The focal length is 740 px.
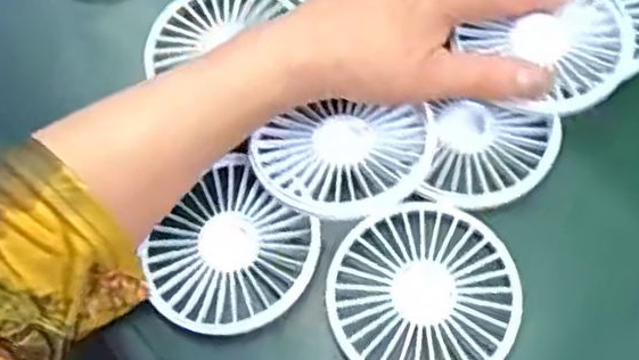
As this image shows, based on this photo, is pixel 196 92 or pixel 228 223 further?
pixel 228 223

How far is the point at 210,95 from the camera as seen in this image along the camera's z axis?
31.5 cm

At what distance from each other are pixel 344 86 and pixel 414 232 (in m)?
0.078

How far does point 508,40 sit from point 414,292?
13.9cm

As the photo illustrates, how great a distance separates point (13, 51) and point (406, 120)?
250mm

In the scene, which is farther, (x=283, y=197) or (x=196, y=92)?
(x=283, y=197)

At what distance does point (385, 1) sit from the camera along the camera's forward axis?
1.109 ft

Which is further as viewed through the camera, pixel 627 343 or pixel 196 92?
pixel 627 343

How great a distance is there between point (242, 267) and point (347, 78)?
0.105 m

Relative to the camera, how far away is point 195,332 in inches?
13.70

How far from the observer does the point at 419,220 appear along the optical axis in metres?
0.355

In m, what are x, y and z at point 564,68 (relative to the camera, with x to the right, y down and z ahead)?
(0.123, -0.056, 0.368)

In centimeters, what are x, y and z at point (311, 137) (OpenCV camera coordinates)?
(-0.4, -2.1, 36.2)

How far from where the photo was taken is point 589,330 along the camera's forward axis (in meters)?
0.353

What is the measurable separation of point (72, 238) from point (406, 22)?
17.7cm

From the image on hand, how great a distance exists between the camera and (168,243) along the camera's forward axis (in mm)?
364

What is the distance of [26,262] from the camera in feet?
1.009

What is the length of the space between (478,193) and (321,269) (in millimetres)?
85

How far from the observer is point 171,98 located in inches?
12.48

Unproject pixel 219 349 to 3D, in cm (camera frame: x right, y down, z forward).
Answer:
(-4.7, 7.9, 34.8)

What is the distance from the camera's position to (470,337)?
1.098 feet
